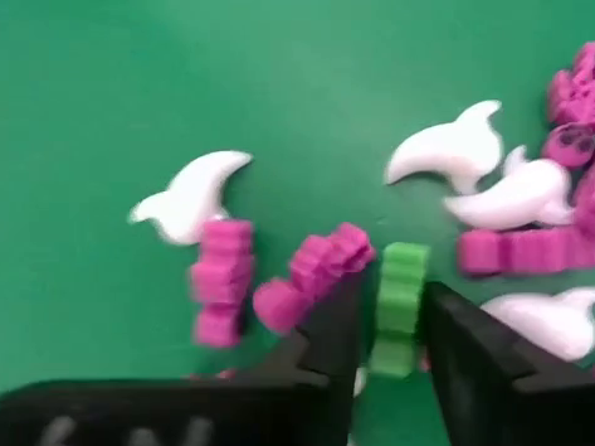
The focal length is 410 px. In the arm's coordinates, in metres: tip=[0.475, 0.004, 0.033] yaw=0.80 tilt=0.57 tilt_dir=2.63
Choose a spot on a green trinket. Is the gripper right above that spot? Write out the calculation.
Green trinket: at (398, 303)
Where the gripper would land: (394, 297)
Error right in the picture: about 0.001 m
Error up in the picture: about -0.002 m
Picture right, in the arm's axes = (cos(yaw), sin(yaw)) = (cos(0.80), sin(0.80)) = (0.697, 0.717)
Picture up, in the arm's axes = (-sin(yaw), cos(yaw)) = (-0.717, 0.697)
Move = error right * picture right + error up * picture up = 0.001 * (0.697, 0.717) + (-0.002) * (-0.717, 0.697) = (0.002, -0.001) m
New position = tip + move = (0.475, 0.004) + (0.002, -0.001) = (0.477, 0.003) m
Distance to move = sqrt(0.002^2 + (-0.001)^2) = 0.002 m
Lined up (within 0.02 m)? 0.002 < 0.02, so yes
